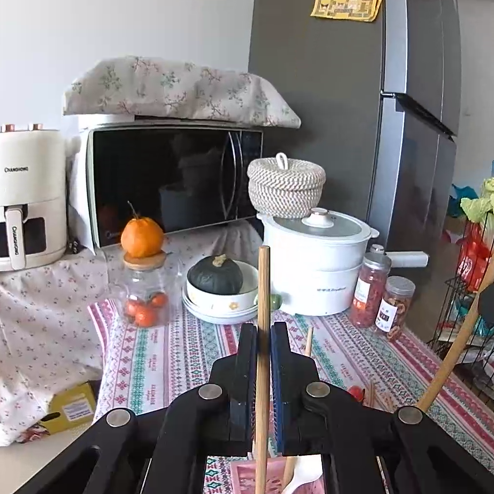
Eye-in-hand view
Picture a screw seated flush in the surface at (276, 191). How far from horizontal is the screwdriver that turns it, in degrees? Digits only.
20
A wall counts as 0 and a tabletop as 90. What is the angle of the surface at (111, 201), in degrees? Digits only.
1
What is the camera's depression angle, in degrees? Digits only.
20
